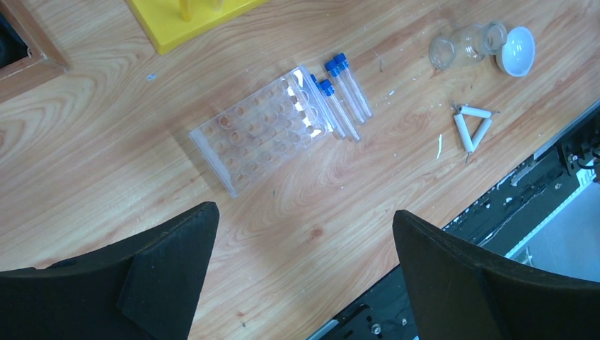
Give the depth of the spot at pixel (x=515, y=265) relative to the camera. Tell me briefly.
Roughly 82 millimetres.

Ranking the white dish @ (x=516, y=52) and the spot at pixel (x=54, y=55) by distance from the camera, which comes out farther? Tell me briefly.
The white dish @ (x=516, y=52) is further away.

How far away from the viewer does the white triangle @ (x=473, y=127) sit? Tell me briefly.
Looks like 435 millimetres.

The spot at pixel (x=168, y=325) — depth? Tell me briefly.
Around 99 millimetres.

